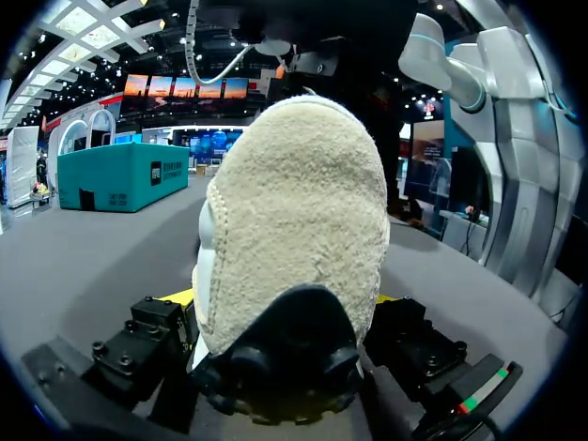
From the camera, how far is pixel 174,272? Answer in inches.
6.3 in
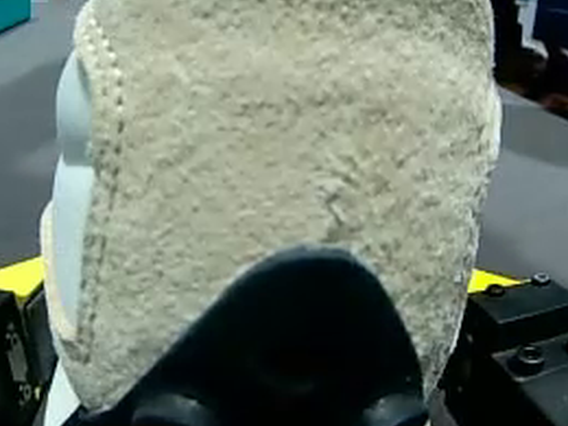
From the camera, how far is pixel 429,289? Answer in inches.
2.4 in
